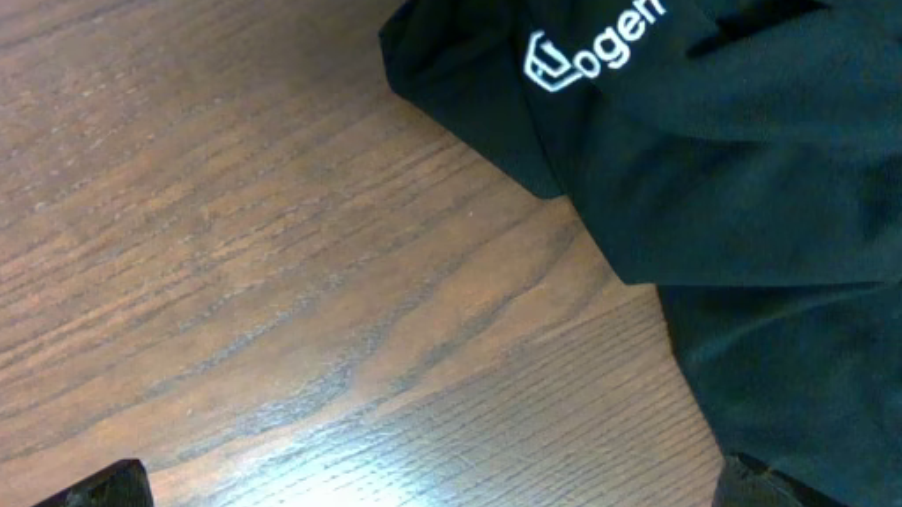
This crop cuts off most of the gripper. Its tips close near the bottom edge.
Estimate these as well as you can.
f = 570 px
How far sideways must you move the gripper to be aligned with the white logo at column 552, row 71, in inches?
The lateral move that lines the hand up with the white logo at column 552, row 71 is 1.7 inches right.
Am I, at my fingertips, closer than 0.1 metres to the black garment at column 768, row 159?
Nope
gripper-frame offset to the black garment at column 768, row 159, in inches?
The fingertips will meet the black garment at column 768, row 159 after a gripper-frame move of 4.8 inches right, 1.2 inches up and 5.4 inches forward.
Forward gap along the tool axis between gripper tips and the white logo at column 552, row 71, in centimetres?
Depth-wise, along the approach, the white logo at column 552, row 71 lies in front of the fingers by 14.3 centimetres.
